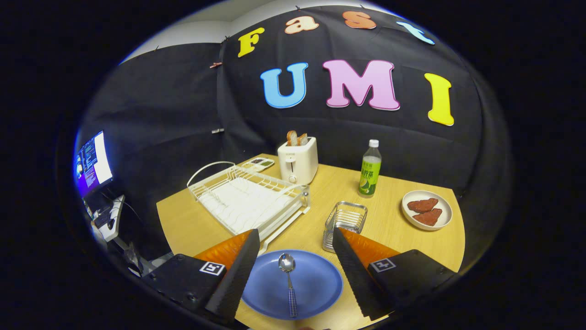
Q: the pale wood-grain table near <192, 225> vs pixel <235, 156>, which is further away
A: It would be pixel <235, 156>.
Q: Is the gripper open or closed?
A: The gripper is open, with its two fingers spread apart.
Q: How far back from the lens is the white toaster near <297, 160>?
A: Looks like 529 millimeters.
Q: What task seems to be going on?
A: Probably handling tableware or setting out a meal.
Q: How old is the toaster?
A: I can't tell the toaster's age from a photo.
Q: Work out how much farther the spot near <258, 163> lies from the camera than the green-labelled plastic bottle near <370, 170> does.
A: About 390 millimeters further away.
